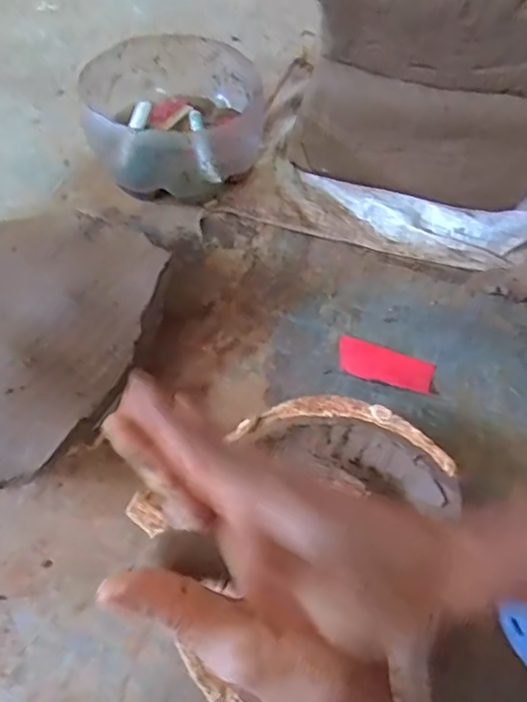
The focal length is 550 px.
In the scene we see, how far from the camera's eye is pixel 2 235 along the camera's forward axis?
63.1 centimetres

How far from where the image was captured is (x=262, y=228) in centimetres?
75.1

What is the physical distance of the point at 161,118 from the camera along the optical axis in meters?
0.848

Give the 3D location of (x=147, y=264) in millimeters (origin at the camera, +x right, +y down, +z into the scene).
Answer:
(-131, -97, 623)

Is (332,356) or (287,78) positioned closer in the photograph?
(332,356)

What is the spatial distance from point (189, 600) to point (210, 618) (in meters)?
0.011

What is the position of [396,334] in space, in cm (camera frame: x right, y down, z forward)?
(16.1, -1.9, 66.5)

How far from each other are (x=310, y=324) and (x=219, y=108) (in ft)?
1.341

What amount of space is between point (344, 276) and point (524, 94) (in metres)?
0.289

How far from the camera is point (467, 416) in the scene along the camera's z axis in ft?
1.993

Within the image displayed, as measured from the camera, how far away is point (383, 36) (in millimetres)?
612

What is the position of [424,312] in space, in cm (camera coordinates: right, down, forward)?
(19.9, -4.8, 68.3)

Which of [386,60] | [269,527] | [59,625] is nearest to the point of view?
[269,527]

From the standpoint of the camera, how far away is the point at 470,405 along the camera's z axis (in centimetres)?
61.6

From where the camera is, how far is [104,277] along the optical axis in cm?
60.2

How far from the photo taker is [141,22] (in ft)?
3.500

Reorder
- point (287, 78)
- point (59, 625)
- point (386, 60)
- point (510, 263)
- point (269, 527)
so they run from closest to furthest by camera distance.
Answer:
point (269, 527) → point (59, 625) → point (386, 60) → point (510, 263) → point (287, 78)

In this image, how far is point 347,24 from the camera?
617 millimetres

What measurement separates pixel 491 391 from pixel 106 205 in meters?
0.556

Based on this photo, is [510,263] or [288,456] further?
[510,263]

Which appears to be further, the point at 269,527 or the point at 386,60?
the point at 386,60

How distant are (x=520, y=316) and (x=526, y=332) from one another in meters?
0.023

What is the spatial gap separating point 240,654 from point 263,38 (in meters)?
1.091
